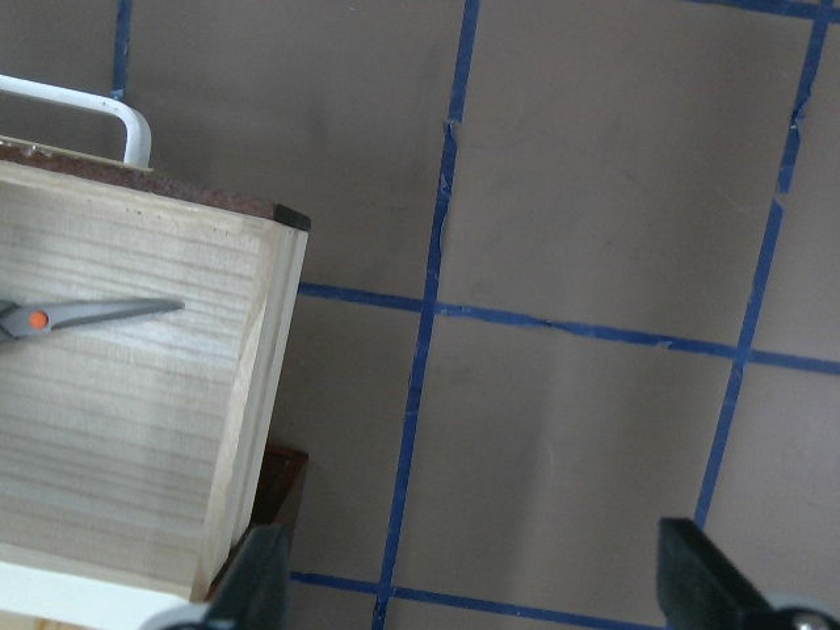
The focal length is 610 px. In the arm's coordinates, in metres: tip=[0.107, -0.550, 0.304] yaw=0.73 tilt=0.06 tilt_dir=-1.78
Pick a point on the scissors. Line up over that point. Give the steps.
Scissors: pixel (30, 320)
Where the gripper would land: (460, 339)
Gap right in the picture: about -0.250 m
Gap up in the picture: about 0.034 m
Picture right, in the arm's axes = (cos(yaw), sin(yaw)) = (cos(0.73), sin(0.73)) = (0.745, 0.667)
Picture up, in the arm's axes = (-sin(yaw), cos(yaw)) = (-0.667, 0.745)
Move = gap right * picture right + gap up * picture up = -0.250 * (0.745, 0.667) + 0.034 * (-0.667, 0.745) = (-0.209, -0.141) m
Target = tip + move = (0.107, -0.550) + (-0.209, -0.141) = (-0.102, -0.691) m
Length of the move = sqrt((-0.209)^2 + (-0.141)^2) = 0.252 m
Lined up to begin with (within 0.02 m)? 0.252 >= 0.02, so no
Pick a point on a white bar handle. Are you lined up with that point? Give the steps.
White bar handle: pixel (138, 134)
Where the gripper would land: (460, 339)
Gap right in the picture: about -0.167 m
Gap up in the picture: about 0.133 m
Picture right, in the arm's axes = (cos(yaw), sin(yaw)) = (cos(0.73), sin(0.73)) = (0.745, 0.667)
Picture up, in the arm's axes = (-sin(yaw), cos(yaw)) = (-0.667, 0.745)
Move = gap right * picture right + gap up * picture up = -0.167 * (0.745, 0.667) + 0.133 * (-0.667, 0.745) = (-0.213, -0.012) m
Target = tip + move = (0.107, -0.550) + (-0.213, -0.012) = (-0.106, -0.562) m
Length of the move = sqrt((-0.213)^2 + (-0.012)^2) = 0.213 m
Lined up (within 0.02 m)? 0.213 >= 0.02, so no
